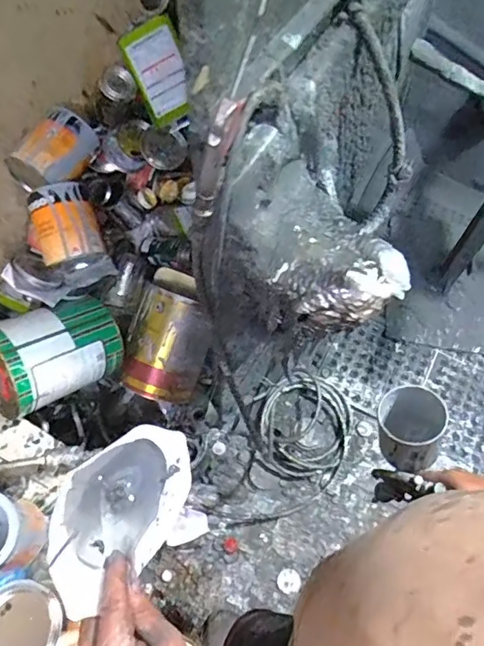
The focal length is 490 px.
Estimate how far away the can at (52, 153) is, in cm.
88.4
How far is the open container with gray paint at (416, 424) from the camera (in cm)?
61.3
